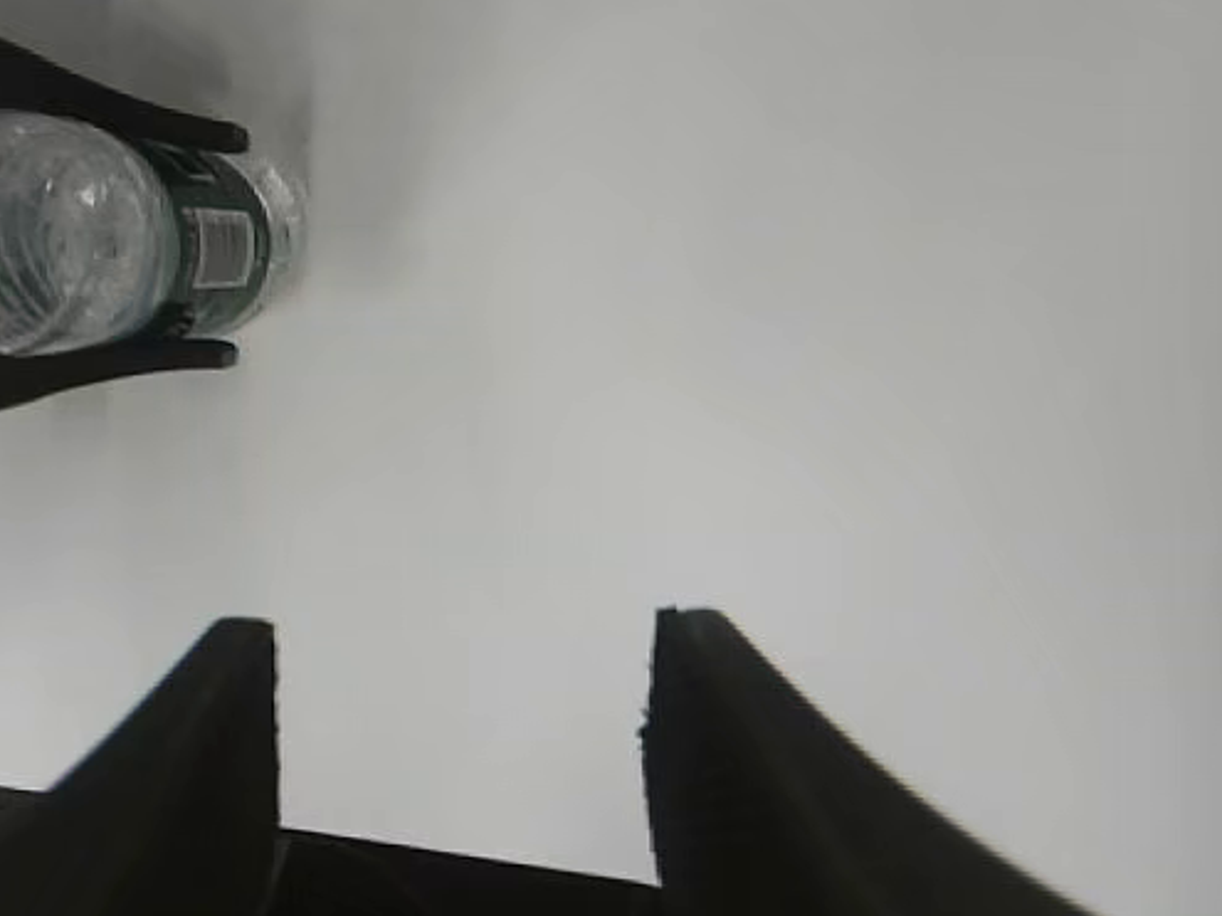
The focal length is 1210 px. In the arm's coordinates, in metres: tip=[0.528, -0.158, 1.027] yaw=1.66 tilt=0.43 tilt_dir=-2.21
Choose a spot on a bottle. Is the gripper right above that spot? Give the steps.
Bottle: at (77, 225)
Going straight down, the gripper lands at: (720, 418)
Offset right in the image ≈ -0.140 m
Offset up in the image ≈ 0.053 m
Image right, in the arm's axes = (cos(yaw), sin(yaw)) = (cos(1.66), sin(1.66)) = (-0.089, 0.996)
Image up, in the arm's axes = (-sin(yaw), cos(yaw)) = (-0.996, -0.089)
Move = offset right × image right + offset up × image up = -0.140 × (-0.089, 0.996) + 0.053 × (-0.996, -0.089) = (-0.040, -0.144) m
New position = tip + move = (0.528, -0.158) + (-0.040, -0.144) = (0.488, -0.302) m
Length of the move = √((-0.040)² + (-0.144)²) = 0.149 m
Lined up (within 0.02 m)? 0.149 ≥ 0.02, so no
